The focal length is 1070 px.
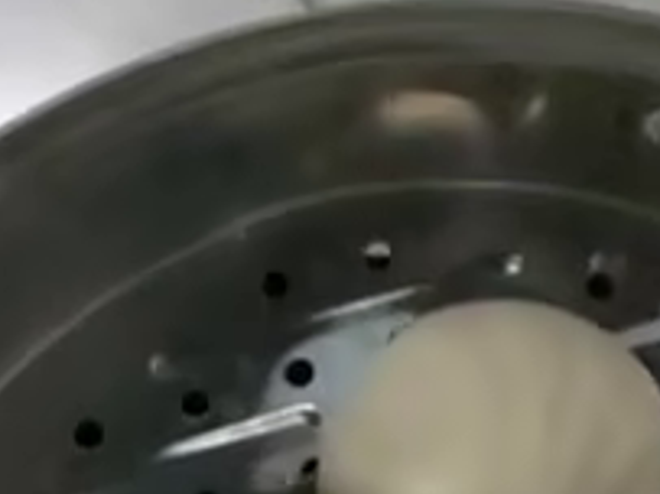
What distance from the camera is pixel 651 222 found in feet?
0.814

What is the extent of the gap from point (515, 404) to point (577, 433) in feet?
0.049

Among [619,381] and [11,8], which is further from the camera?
[11,8]

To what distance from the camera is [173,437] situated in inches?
9.80

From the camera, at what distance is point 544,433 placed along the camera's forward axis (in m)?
0.227

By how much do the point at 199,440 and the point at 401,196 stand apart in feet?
0.244

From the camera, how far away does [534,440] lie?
0.744 ft

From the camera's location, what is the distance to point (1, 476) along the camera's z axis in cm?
24.7

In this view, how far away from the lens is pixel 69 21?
45.9 centimetres

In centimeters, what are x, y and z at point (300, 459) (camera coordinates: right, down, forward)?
(-0.6, 4.8, 24.4)

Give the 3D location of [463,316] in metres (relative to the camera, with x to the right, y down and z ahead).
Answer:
(0.031, 0.016, 0.244)

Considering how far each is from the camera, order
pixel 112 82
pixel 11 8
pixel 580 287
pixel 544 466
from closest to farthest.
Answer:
pixel 112 82, pixel 544 466, pixel 580 287, pixel 11 8

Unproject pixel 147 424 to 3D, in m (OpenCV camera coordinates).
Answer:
(-0.041, 0.041, 0.250)

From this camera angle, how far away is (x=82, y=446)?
9.95 inches

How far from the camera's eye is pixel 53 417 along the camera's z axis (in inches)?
9.87

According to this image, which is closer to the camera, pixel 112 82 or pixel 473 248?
pixel 112 82

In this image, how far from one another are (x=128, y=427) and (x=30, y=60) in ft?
0.810

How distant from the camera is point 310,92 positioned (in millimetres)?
212

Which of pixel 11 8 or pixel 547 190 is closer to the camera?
pixel 547 190

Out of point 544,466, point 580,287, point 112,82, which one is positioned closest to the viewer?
point 112,82

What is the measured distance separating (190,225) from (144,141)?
0.051 metres

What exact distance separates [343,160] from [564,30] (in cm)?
6.4

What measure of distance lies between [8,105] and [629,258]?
28.8 centimetres
